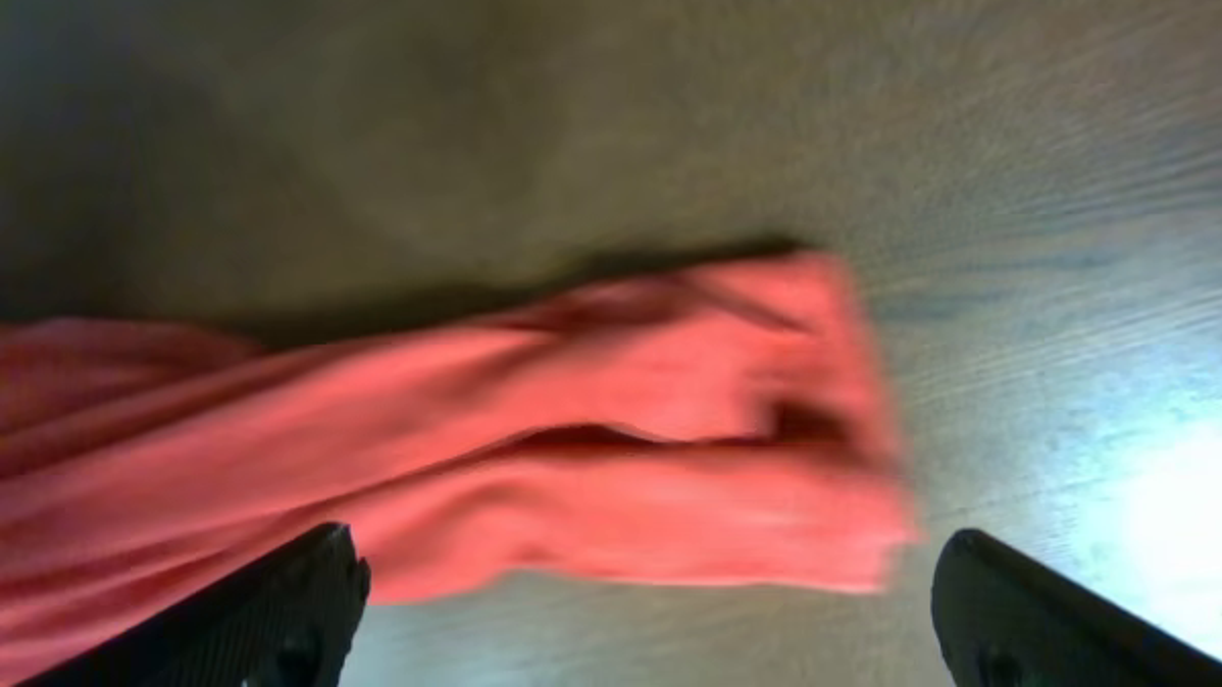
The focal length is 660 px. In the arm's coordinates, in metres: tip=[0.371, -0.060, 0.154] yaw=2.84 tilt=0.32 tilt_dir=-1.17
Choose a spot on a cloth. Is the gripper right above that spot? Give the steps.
Cloth: at (633, 433)
Going straight down, the gripper lands at: (737, 342)
Gap right in the picture ≈ -0.038 m
Gap up in the picture ≈ -0.037 m
Picture right, in the arm's axes = (cos(yaw), sin(yaw)) = (cos(2.84), sin(2.84)) = (-0.955, 0.297)
Picture up, in the arm's axes = (-sin(yaw), cos(yaw)) = (-0.297, -0.955)
Move = gap right * picture right + gap up * picture up = -0.038 * (-0.955, 0.297) + (-0.037) * (-0.297, -0.955) = (0.047, 0.024) m
Goal = tip + move = (0.371, -0.060) + (0.047, 0.024) = (0.418, -0.036) m
Distance to move = sqrt(0.047^2 + 0.024^2) = 0.053 m
Lined up (within 0.02 m)? 0.053 >= 0.02, so no
